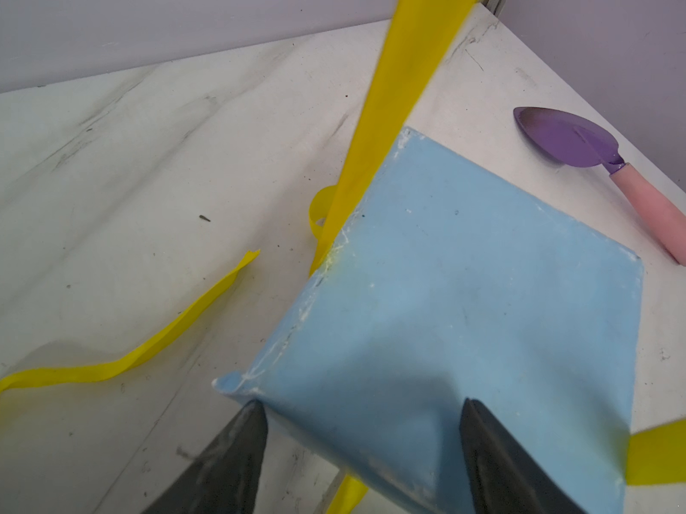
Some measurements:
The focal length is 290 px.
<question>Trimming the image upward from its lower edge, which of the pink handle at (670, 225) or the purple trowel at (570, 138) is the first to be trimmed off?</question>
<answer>The pink handle</answer>
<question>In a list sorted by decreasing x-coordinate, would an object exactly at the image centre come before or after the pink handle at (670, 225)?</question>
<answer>After</answer>
